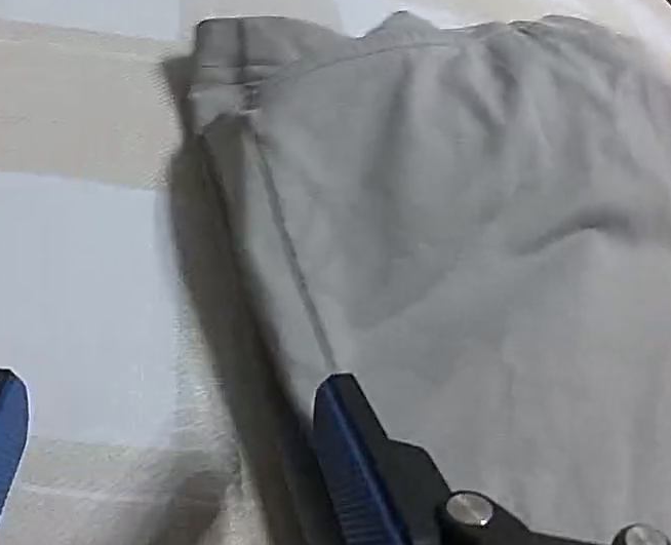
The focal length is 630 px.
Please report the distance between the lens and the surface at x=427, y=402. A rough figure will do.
It's 16 centimetres away.
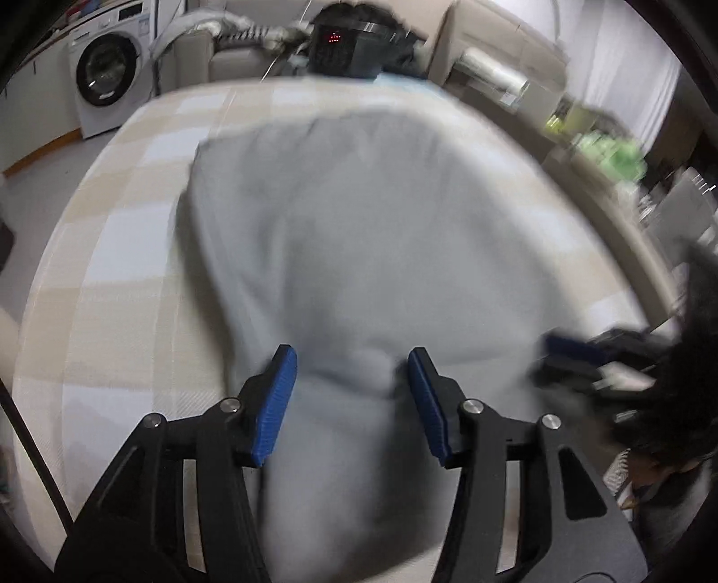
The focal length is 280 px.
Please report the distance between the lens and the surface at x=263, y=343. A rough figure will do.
It's 13 centimetres away.
